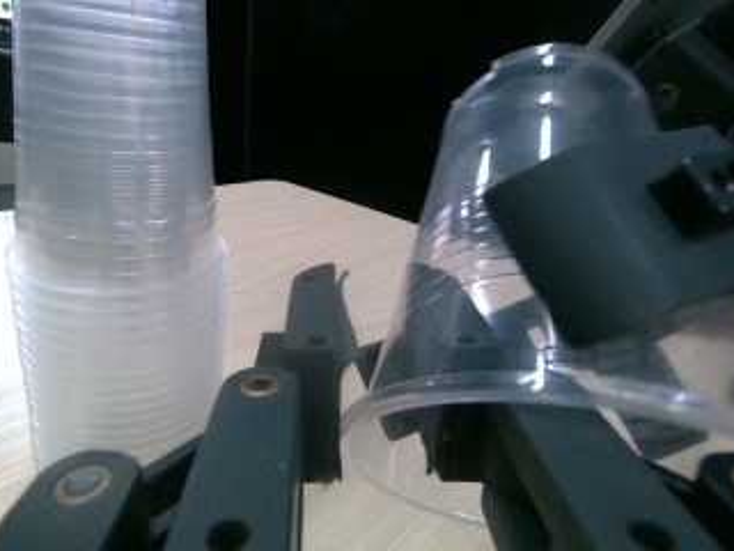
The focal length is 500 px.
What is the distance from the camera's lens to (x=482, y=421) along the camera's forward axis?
0.08 m

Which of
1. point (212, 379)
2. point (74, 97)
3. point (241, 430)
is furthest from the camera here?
point (212, 379)

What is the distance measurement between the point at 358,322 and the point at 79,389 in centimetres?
20.9

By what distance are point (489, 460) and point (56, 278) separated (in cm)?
12.6

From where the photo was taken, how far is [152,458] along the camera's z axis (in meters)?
0.17

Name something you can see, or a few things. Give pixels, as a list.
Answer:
- single clear plastic cup (503, 288)

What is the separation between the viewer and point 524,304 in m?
0.07

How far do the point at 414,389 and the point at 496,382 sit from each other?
0.044ft

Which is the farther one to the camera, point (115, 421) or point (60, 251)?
point (115, 421)

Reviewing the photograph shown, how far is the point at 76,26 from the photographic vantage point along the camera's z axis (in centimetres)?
11.7

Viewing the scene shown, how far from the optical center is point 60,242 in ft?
0.43

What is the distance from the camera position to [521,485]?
0.224 feet

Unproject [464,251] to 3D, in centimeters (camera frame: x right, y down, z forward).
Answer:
(1.6, -0.4, 8.6)

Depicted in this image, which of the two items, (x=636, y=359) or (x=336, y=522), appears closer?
(x=636, y=359)

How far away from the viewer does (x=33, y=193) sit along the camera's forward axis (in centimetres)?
13.0

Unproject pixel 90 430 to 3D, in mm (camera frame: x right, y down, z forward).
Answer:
(-91, 51, 155)

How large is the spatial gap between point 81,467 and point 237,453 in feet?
0.06

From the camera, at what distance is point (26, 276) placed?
0.14 metres
